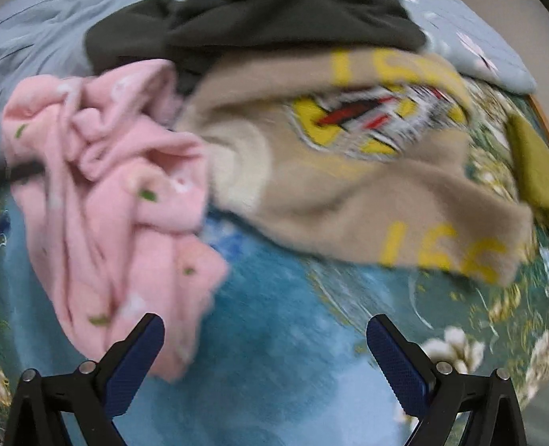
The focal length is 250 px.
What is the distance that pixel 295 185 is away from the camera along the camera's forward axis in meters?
0.205

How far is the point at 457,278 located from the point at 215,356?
0.290 meters

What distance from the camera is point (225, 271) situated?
0.701 ft

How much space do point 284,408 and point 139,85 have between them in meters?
0.337

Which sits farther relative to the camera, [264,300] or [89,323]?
[264,300]

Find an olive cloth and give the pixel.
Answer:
(538, 170)

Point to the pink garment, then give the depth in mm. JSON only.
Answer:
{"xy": [115, 210], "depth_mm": 154}

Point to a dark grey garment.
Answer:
[258,22]

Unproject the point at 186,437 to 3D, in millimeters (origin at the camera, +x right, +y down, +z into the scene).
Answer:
(-97, 243, 184)

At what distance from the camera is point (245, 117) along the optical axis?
0.649ft

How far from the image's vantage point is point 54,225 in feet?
0.415

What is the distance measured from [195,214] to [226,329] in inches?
4.34

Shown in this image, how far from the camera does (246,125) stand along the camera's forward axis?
0.660 feet

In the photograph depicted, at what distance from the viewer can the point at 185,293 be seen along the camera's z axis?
19.1 cm

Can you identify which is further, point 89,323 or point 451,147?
point 451,147

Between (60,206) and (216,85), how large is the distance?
6.31 inches

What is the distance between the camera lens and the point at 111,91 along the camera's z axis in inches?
6.17

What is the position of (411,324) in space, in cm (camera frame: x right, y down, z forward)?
(15.2, 10.7, 22.1)

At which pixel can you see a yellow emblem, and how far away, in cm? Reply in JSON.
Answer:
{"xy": [318, 128], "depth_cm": 19.8}

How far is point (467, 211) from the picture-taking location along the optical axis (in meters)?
0.196
